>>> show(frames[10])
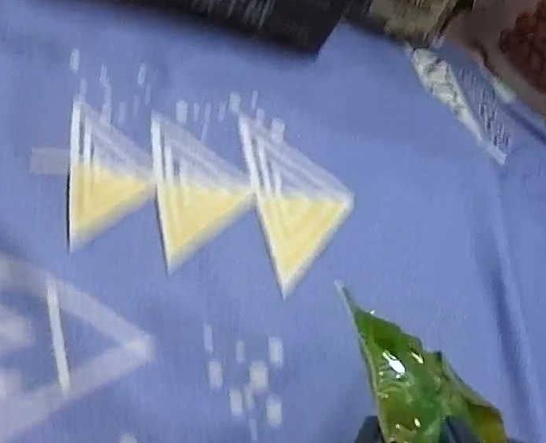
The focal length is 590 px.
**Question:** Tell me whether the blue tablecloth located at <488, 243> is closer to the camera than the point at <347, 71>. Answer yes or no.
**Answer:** yes

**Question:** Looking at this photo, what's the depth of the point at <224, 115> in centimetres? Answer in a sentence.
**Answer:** Its depth is about 27 centimeters.

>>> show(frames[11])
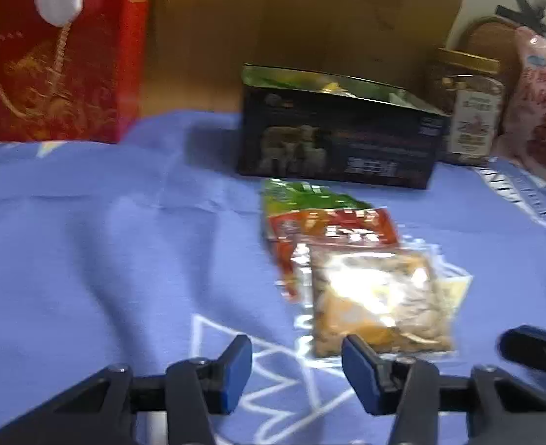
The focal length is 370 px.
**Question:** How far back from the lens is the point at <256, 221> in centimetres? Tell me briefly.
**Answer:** 26 centimeters.

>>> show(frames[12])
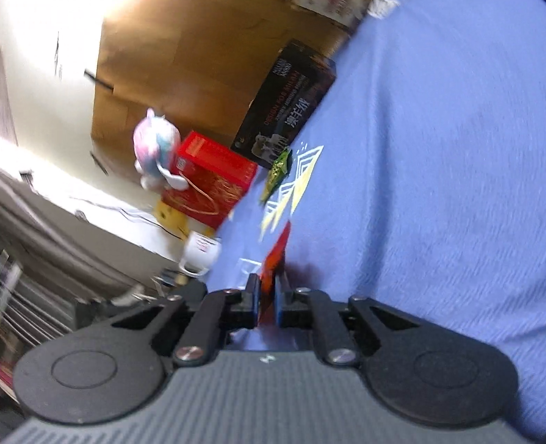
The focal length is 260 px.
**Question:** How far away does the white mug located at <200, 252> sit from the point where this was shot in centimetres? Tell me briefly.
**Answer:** 55 centimeters or so.

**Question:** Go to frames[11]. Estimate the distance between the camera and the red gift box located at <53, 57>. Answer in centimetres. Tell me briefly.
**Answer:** Close to 30 centimeters.

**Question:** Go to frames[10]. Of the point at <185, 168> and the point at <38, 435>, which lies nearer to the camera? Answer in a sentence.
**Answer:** That's the point at <38, 435>.

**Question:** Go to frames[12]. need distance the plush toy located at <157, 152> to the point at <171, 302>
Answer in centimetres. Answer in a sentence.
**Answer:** The distance is about 50 centimeters.

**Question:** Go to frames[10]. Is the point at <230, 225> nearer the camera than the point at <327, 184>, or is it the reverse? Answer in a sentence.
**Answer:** The point at <230, 225> is nearer.

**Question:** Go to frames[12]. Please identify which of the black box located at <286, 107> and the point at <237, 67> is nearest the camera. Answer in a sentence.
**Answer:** The black box located at <286, 107> is in front.

